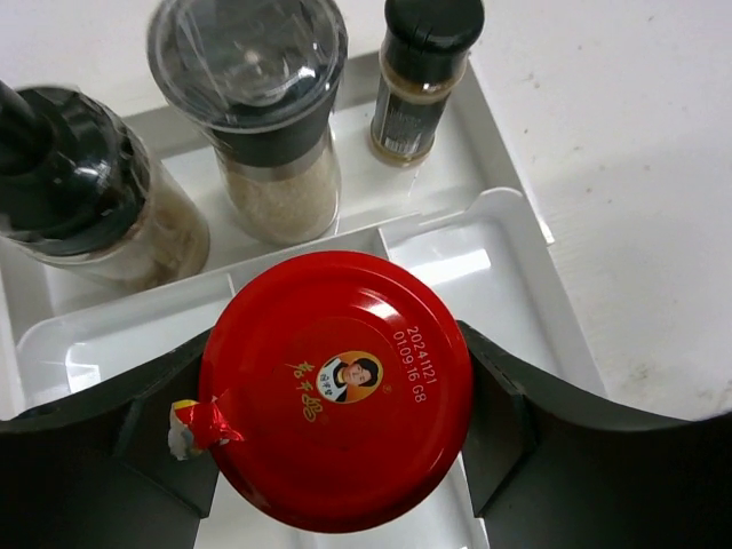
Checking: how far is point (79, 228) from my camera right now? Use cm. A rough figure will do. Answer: 15cm.
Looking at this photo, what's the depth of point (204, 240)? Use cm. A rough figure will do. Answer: 25cm.
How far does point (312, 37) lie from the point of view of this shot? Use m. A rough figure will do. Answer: 0.14m.
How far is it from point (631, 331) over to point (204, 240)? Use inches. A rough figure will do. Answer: 10in.
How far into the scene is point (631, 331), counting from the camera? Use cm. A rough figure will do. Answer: 26cm.
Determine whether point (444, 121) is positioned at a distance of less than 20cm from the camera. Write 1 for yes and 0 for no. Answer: 0
